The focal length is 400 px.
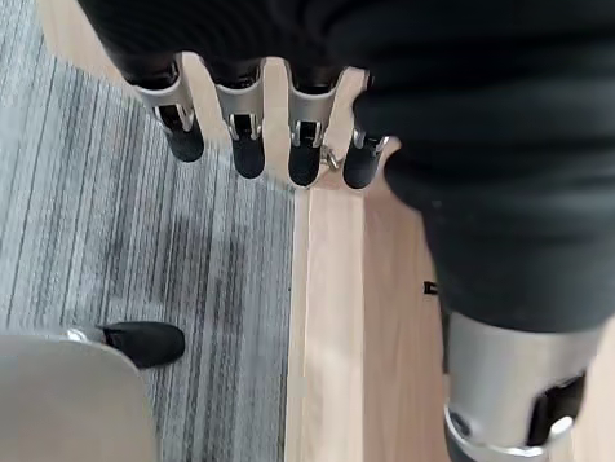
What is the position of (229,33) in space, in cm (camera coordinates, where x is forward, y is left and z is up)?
(8.2, 1.5, 3.8)

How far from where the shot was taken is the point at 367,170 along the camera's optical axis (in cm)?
16.8

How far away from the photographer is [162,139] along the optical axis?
65.0cm

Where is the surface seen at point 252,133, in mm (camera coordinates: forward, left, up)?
(178, 24, 41)

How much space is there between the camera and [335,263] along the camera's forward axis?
651mm

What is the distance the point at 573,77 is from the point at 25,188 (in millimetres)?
649

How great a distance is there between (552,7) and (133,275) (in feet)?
1.981

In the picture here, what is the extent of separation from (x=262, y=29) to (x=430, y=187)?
0.043 meters

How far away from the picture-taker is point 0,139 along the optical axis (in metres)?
0.547

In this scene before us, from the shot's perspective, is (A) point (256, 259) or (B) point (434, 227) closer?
(B) point (434, 227)

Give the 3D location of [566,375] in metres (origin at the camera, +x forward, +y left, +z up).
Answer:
(0.075, -0.046, -0.026)

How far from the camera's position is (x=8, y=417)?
138mm

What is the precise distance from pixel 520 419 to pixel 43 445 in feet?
0.553

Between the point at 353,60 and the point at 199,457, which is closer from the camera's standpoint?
the point at 353,60

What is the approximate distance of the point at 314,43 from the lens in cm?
7.7

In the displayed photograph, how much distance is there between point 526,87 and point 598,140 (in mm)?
11

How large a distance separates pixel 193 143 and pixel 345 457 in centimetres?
55.5

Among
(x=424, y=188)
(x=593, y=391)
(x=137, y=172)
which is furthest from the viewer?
(x=137, y=172)

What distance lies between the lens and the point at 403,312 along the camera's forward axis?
0.681 m

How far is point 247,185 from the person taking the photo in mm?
694

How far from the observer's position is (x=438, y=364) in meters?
0.686

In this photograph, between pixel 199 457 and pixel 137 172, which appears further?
pixel 137 172

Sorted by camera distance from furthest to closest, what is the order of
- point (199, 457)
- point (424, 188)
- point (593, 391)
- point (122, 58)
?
point (199, 457) → point (593, 391) → point (122, 58) → point (424, 188)
